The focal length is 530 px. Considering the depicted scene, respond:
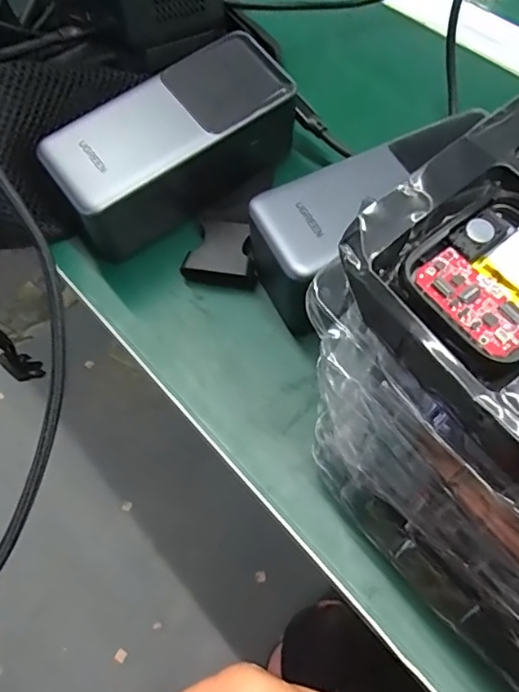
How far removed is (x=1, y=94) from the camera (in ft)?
0.86

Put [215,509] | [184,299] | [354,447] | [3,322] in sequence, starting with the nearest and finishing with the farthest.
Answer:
[354,447], [184,299], [215,509], [3,322]

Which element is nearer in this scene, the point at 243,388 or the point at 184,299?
the point at 243,388

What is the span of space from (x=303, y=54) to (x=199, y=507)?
76.3cm

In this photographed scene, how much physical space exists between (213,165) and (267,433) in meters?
0.14

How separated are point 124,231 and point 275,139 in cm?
9.8

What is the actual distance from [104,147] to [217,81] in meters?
0.08

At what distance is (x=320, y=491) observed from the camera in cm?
23.2

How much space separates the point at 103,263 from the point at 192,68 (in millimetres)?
114

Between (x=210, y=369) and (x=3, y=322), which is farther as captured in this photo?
(x=3, y=322)

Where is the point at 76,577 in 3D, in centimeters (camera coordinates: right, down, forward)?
(-30.2, 38.1, 87.5)

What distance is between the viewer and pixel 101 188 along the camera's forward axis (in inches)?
9.97

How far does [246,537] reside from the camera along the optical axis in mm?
929

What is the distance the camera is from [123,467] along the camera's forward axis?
0.92m

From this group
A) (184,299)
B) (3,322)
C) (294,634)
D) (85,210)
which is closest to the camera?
(85,210)

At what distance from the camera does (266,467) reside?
239 mm

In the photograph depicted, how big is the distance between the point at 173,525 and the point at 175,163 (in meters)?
0.79

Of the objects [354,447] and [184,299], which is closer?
[354,447]

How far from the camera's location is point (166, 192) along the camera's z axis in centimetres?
27.1

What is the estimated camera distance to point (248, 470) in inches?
9.46

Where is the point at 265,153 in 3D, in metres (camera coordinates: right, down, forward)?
(0.003, -0.107, 0.296)

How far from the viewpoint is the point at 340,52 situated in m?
0.37

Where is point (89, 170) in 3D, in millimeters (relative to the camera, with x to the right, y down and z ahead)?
(-81, -84, 253)
